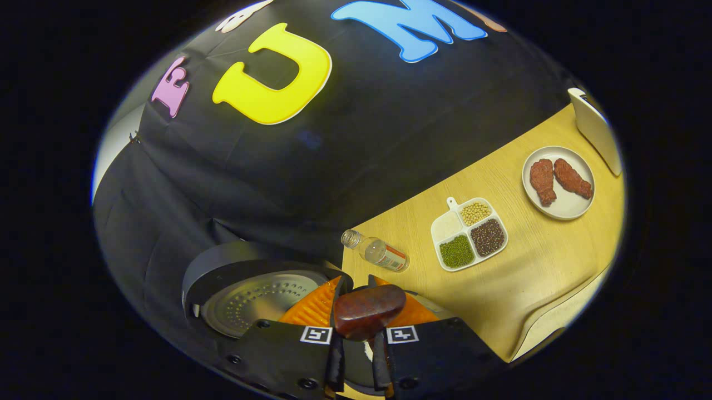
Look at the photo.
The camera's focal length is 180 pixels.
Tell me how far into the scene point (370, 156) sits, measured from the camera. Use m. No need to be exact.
Point (370, 156) sits about 0.47 m away.

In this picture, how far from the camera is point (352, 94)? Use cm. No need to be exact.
I'd say 35 cm.

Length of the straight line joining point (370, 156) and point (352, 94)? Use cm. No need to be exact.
My estimate is 20 cm.

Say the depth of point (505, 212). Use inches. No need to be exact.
The depth is 11 in.

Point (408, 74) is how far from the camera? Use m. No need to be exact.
Somewhere near 0.30 m.

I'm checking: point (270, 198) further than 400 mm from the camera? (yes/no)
yes

